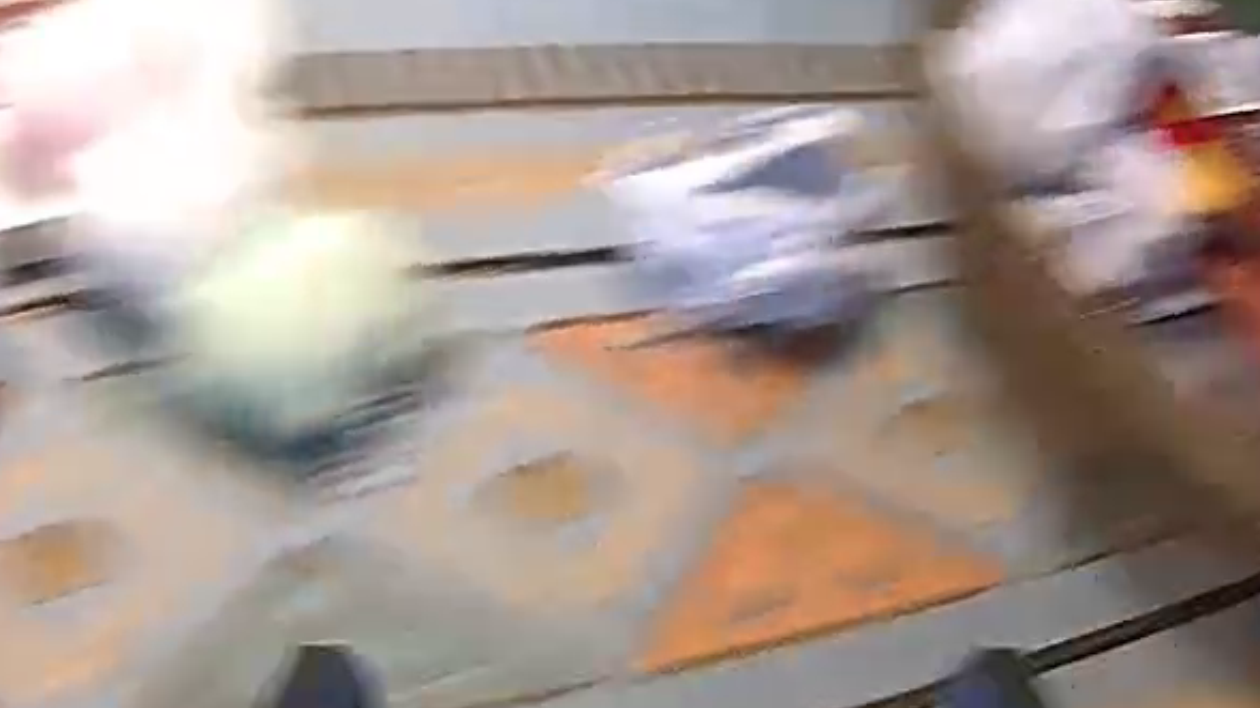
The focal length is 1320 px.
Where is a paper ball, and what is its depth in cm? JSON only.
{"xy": [760, 238], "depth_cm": 29.0}
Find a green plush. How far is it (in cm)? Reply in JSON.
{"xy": [300, 324], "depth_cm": 24.6}
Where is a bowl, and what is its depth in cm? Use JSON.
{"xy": [1092, 388], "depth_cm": 25.4}
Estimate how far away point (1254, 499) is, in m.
0.233
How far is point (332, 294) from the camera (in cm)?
25.1
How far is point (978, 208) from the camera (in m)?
0.267
